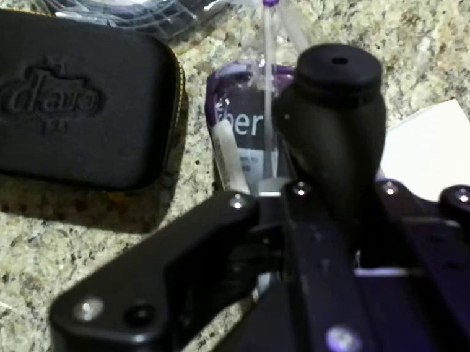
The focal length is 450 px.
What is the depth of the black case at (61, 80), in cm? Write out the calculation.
True span ≈ 9.2 cm
Edge pixels: (45, 178), (72, 21)
Span in the image = √((72 - 45)² + (178 - 21)²) = 159 px
Distance from the camera = focal length × true span / span in the image = 450 × 9.2 / 159 = 26.0 cm
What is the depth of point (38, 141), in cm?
25.4
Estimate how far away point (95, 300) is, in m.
0.087
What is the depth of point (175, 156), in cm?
31.5
